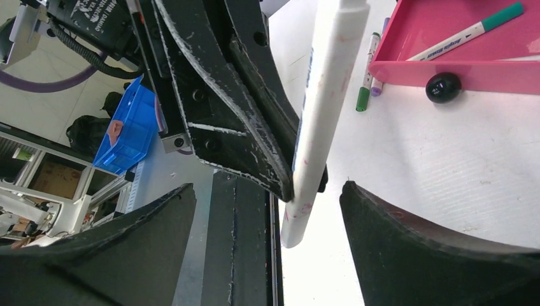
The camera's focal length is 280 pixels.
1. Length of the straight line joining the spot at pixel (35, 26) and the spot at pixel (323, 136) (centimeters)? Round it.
93 cm
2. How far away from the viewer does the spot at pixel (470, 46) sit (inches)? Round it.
11 in
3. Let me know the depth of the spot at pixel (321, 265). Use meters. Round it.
0.30 m
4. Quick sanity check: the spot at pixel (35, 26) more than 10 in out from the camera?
yes
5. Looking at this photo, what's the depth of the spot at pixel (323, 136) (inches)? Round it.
4 in
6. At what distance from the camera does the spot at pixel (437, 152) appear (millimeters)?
272 mm
